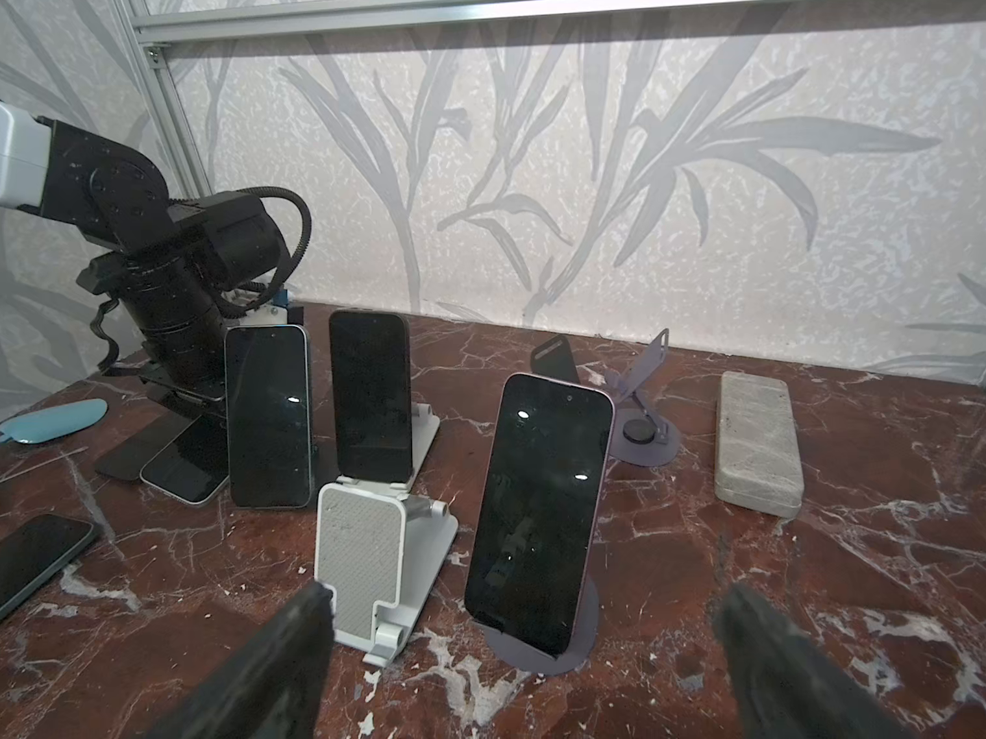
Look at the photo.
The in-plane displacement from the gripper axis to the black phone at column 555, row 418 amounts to 18 millimetres to the right and 61 millimetres down.
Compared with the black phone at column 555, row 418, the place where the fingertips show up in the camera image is lower.
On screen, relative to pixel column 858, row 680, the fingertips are higher.
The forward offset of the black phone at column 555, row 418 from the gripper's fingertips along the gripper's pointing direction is 155 millimetres.
